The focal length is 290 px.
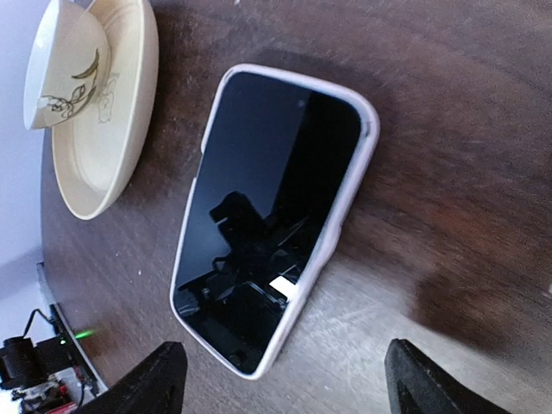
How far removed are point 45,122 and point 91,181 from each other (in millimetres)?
74

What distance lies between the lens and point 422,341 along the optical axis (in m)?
0.103

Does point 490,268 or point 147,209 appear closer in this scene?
point 490,268

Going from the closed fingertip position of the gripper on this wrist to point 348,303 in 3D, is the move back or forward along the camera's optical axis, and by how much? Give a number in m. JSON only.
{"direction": "forward", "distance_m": 0.028}

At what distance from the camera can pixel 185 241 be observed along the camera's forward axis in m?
0.154

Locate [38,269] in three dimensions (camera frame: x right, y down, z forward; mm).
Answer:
(-532, 141, 479)

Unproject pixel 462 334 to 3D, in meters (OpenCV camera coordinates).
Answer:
(0.073, 0.052, 0.094)

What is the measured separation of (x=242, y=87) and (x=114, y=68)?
0.524ft

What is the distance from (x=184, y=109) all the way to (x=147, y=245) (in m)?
0.101

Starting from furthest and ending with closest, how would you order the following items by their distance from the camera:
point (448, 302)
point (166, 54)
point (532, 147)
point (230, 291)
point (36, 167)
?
point (36, 167) > point (166, 54) > point (230, 291) > point (448, 302) > point (532, 147)

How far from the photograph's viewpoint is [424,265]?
10.1 centimetres

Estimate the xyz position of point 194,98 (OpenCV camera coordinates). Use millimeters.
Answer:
(-50, -62, 158)

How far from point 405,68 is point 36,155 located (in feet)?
1.856

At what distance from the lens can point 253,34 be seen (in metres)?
0.132

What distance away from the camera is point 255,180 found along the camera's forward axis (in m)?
0.125

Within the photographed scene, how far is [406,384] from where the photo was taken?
7.9cm

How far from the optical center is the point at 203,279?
0.490 ft

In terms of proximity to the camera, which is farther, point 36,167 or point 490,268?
point 36,167

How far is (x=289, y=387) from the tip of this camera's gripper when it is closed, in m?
0.068

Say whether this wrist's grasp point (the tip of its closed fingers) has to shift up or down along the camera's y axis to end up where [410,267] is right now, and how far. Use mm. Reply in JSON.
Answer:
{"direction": "up", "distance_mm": 30}

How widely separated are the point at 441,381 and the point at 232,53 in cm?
16.6

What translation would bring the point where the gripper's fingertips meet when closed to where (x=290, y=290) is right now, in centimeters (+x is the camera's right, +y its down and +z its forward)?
(0.3, -1.9, 2.8)

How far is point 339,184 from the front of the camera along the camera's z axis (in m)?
0.104

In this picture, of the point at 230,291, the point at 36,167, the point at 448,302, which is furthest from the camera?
the point at 36,167

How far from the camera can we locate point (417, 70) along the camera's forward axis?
9.5 cm

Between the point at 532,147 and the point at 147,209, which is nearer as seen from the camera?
the point at 532,147

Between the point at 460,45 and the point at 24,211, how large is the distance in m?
0.640
